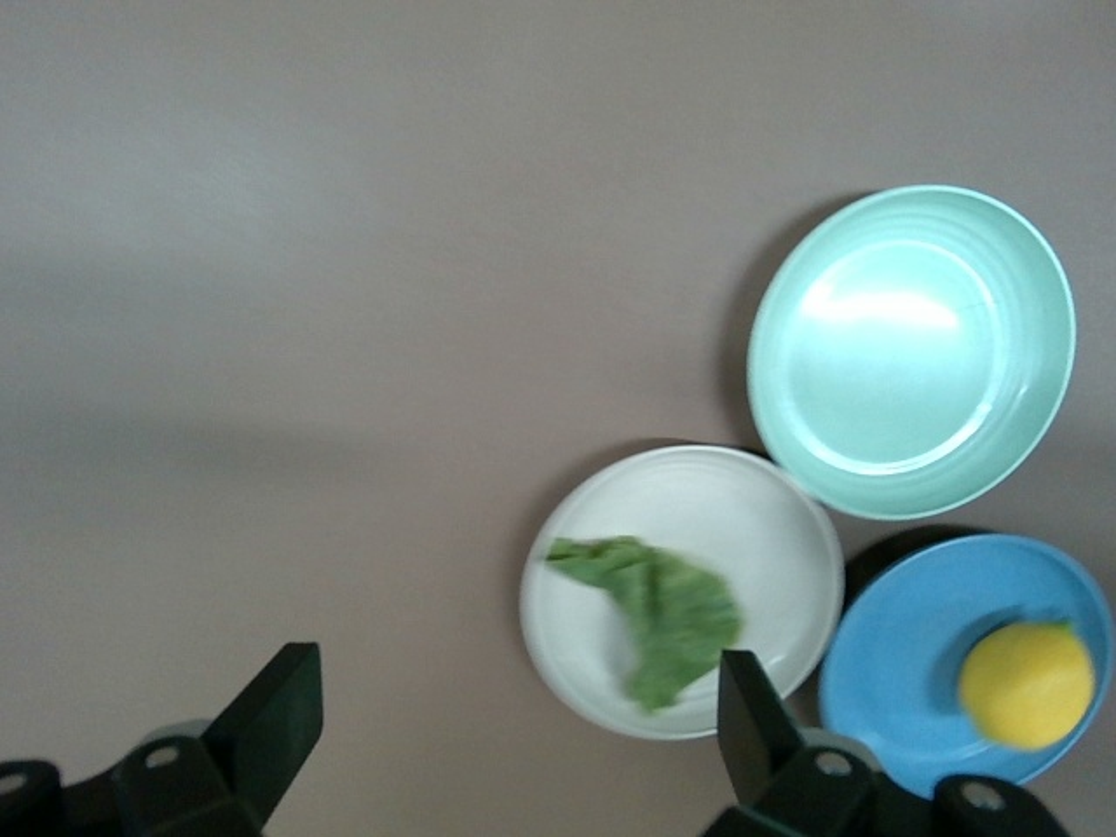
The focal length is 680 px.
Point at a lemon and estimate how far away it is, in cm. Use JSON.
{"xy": [1029, 682], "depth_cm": 41.5}
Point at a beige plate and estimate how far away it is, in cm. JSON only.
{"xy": [775, 541], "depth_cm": 43.2}
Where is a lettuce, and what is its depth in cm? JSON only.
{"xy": [654, 612], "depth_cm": 42.9}
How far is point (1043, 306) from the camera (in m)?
0.403
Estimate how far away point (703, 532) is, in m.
0.432
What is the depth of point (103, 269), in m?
0.382
